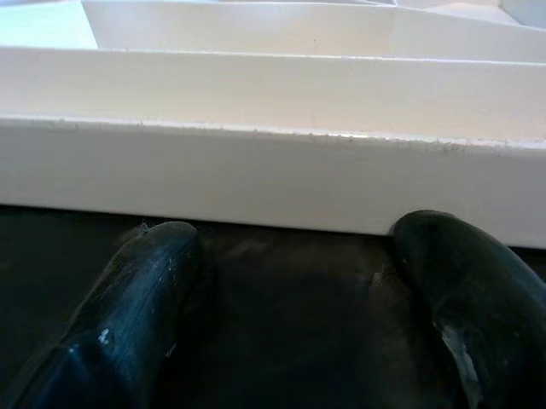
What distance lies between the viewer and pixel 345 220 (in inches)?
3.98

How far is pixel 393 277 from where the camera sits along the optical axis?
95 mm

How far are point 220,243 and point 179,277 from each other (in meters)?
0.028

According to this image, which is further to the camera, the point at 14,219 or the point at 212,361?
the point at 14,219

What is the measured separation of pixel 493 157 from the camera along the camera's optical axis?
0.078m

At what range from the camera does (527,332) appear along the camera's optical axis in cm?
5.6

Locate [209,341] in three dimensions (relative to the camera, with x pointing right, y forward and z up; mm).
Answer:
(-16, 86, -36)

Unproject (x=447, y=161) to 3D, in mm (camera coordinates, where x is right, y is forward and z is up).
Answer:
(41, 81, 9)

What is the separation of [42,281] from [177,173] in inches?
1.99

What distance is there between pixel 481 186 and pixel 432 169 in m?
0.013

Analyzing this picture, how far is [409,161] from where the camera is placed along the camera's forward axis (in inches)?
3.26

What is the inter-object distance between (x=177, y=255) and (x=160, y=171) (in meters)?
0.028

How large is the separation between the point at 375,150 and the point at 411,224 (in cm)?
2.3

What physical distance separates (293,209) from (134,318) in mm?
53

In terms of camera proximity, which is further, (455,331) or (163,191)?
(163,191)

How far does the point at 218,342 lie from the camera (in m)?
0.086

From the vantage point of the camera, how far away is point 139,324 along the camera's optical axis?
63 millimetres

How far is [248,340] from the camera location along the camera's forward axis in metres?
0.086

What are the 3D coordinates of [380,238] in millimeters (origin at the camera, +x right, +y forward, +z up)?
(32, 103, -12)

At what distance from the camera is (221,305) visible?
0.092 meters
